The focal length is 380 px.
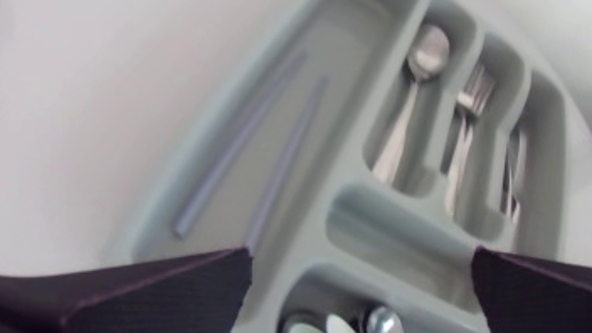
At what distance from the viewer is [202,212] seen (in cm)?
22.7

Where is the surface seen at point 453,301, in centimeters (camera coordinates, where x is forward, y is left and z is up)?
(23.0, -10.2, -9.2)

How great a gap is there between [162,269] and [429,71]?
0.318 m

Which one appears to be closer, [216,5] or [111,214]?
[111,214]

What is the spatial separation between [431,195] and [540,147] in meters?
0.189

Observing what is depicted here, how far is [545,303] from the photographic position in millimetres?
60

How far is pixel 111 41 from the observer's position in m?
0.256

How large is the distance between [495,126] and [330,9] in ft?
0.630

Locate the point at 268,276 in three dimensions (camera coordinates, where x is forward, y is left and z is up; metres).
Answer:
(0.197, 0.016, -0.058)

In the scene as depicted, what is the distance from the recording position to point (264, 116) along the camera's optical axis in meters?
0.269

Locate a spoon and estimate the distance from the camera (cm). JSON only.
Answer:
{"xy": [426, 52], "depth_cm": 33.1}

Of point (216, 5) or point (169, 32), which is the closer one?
point (169, 32)

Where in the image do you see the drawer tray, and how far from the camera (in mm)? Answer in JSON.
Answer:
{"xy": [332, 27], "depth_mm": 331}

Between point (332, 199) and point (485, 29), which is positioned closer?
point (332, 199)

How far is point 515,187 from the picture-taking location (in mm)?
316

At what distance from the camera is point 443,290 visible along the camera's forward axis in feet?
0.771

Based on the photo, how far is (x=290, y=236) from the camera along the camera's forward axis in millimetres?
207

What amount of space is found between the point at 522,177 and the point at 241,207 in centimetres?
26.8

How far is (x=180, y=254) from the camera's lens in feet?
0.696
